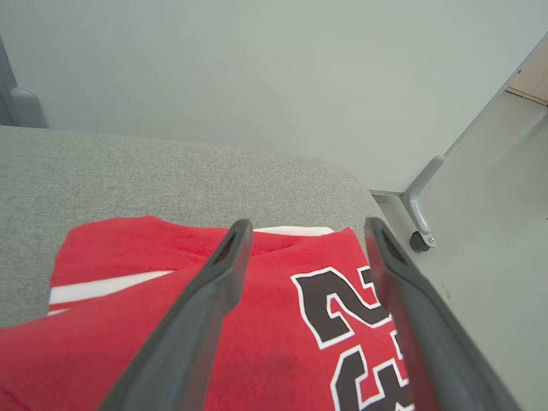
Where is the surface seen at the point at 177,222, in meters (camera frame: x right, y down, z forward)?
(-0.079, 0.014, 0.240)

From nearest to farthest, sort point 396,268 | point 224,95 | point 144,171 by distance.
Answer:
point 396,268 → point 144,171 → point 224,95

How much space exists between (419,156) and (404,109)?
0.18 m

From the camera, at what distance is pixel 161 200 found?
252 millimetres

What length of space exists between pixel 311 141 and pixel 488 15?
1.402ft

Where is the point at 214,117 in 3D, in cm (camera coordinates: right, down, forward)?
(-12.0, -17.9, 58.3)

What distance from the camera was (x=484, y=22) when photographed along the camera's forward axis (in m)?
0.51

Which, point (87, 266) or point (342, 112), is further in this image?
point (342, 112)

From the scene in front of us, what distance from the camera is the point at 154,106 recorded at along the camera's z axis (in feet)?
1.79

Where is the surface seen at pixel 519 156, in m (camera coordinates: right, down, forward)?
(1.643, -0.332, 1.737)

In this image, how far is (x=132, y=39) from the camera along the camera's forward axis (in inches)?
17.87

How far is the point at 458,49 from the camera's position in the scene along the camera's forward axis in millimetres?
544

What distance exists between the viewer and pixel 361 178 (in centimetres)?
79.5

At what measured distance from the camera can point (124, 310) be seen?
0.428ft

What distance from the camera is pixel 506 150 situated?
172.6 centimetres

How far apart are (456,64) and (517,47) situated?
14.4cm

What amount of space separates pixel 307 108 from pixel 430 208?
0.83 meters

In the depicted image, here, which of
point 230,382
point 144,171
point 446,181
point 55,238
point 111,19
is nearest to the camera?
point 230,382

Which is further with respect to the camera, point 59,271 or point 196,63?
point 196,63

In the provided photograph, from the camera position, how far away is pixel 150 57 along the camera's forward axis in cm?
47.9

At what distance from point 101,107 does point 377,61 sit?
53.0 cm

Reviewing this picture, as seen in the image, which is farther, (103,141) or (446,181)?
(446,181)

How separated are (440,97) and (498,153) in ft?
4.87
